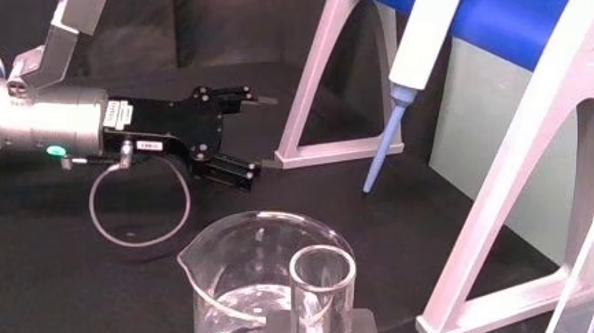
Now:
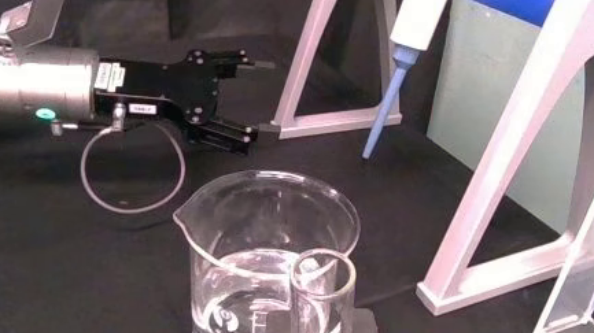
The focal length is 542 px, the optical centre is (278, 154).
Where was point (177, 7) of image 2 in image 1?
[184, 36]
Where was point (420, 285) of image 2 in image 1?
[419, 319]
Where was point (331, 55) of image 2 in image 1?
[335, 83]
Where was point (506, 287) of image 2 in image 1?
[504, 320]
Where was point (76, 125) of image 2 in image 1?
[85, 159]
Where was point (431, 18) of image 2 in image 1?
[428, 59]
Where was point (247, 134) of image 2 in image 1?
[250, 171]
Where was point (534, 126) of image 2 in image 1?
[526, 168]
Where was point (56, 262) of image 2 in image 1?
[65, 294]
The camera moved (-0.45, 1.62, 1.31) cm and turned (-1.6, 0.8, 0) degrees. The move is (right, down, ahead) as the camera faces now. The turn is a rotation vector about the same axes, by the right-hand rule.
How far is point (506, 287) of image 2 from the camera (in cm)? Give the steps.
Same point in image 1: (504, 320)
Lens distortion: small
Without the rotation = (504, 320) rotated by (1.6, -0.8, 0) degrees = (493, 303)
Disparity in y = 303 − 287 = 16 px
Pixels from centre = 303 − 154 = 149 px
Depth = (focal length × move down − pixels from centre × move ahead) ÷ disparity = (542 × 1.62 − 149 × 1.31) ÷ 16 = (878.04 − 195.19) ÷ 16 = 682.85 ÷ 16 = 42.7 cm
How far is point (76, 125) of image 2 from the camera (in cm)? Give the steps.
Same point in image 1: (85, 159)
Lens distortion: small
Without the rotation = (85, 159) rotated by (1.6, -0.8, 0) degrees = (76, 144)
Disparity in y = 144 − 125 = 19 px
Pixels from centre = 144 − 154 = -10 px
Depth = (focal length × move down − pixels from centre × move ahead) ÷ disparity = (542 × 1.62 − (-10) × 1.31) ÷ 19 = (878.04 − (-13.1)) ÷ 19 = 891.14 ÷ 19 = 46.9 cm
